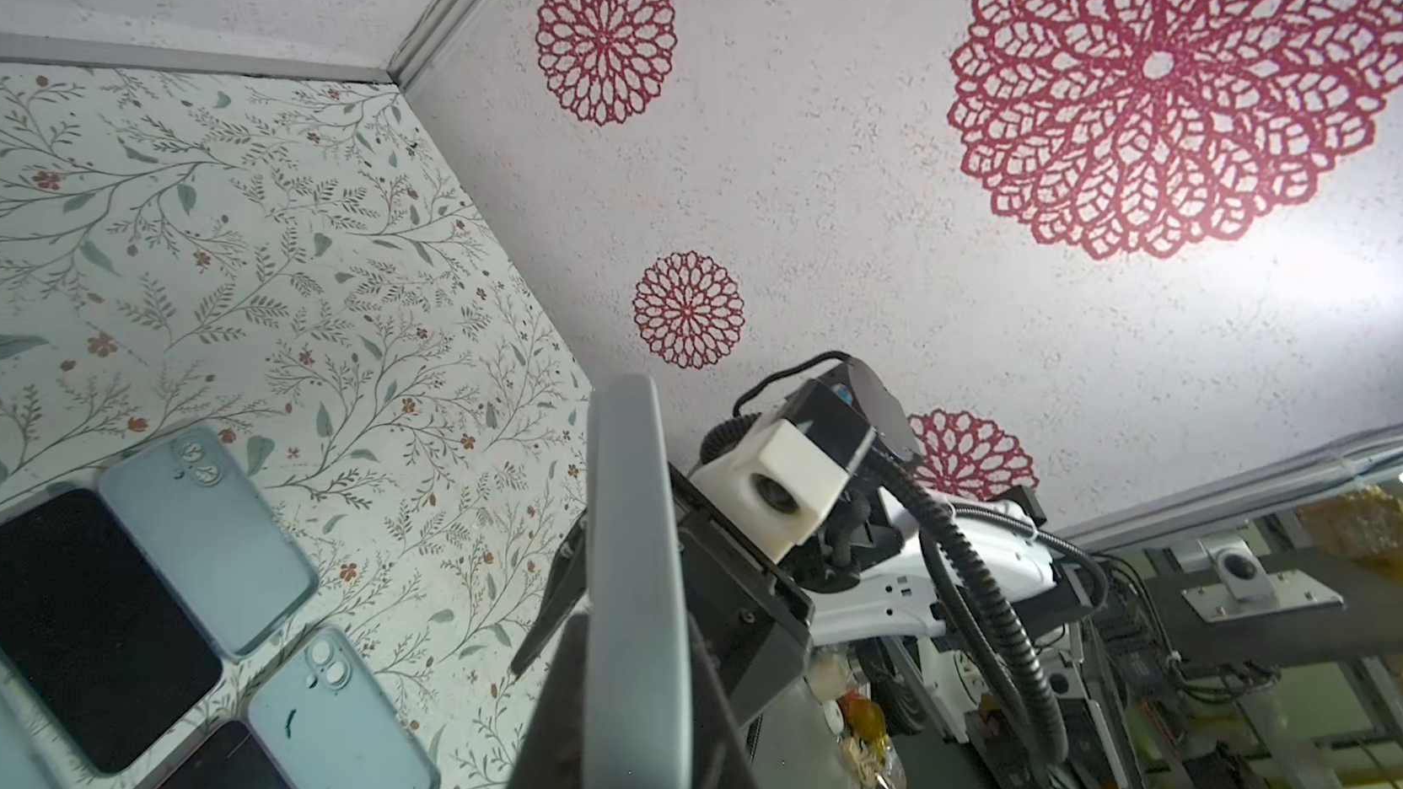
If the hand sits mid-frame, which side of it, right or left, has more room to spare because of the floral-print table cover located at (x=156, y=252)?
right
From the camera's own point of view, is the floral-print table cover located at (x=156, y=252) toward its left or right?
left
